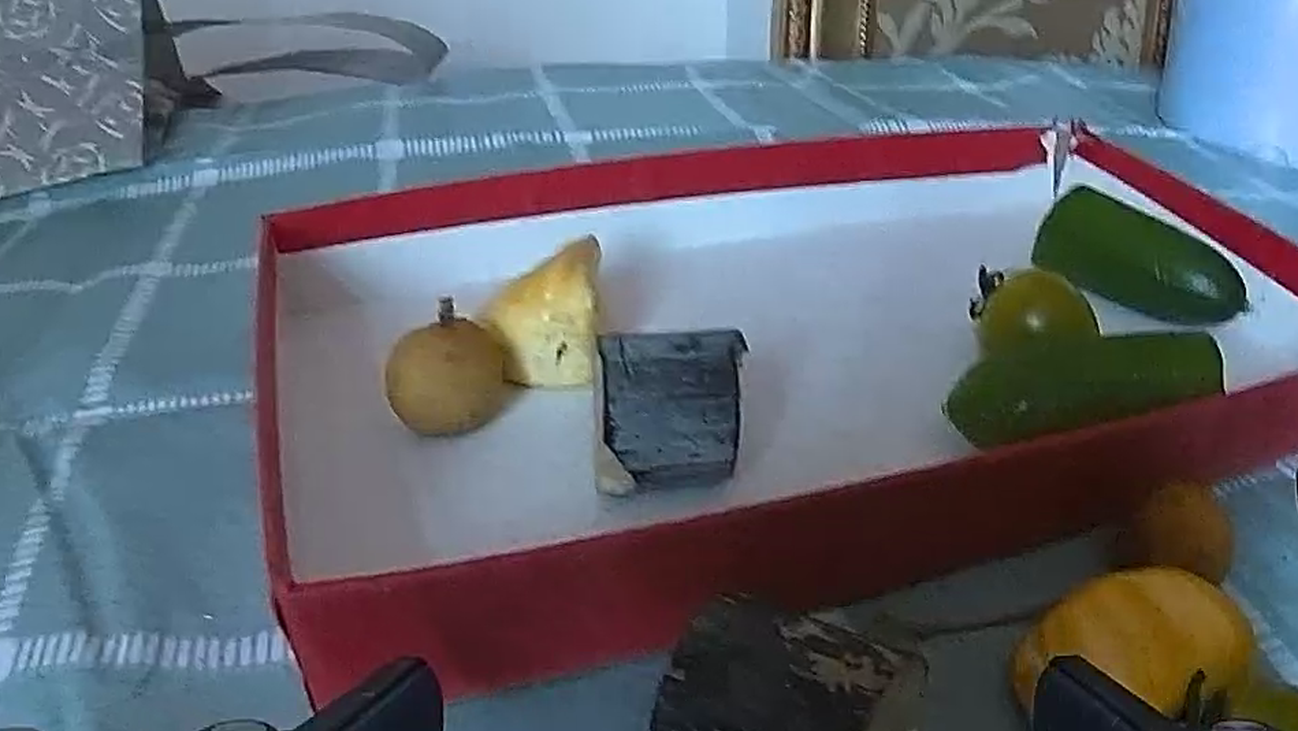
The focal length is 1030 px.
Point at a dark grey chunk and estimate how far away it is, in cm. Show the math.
Position in the image: (669, 411)
Edges: (670, 331), (670, 490)
Size in the image = 490 - 331 = 159 px
Real size: about 3.5 cm
Distance = focal length * real size / size in the image = 1030 * 3.5 / 159 = 22.7 cm
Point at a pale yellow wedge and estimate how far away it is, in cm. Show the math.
Position in the image: (554, 322)
Edges: (538, 388), (540, 262)
Size in the image = sqrt((540 - 538)^2 + (388 - 262)^2) = 126 px
Real size: about 3.4 cm
Distance = focal length * real size / size in the image = 1030 * 3.4 / 126 = 27.8 cm
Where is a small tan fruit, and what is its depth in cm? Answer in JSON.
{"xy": [443, 374], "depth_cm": 24.2}
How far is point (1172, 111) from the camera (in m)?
0.599
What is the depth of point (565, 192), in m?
0.337
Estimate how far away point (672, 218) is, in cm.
35.3
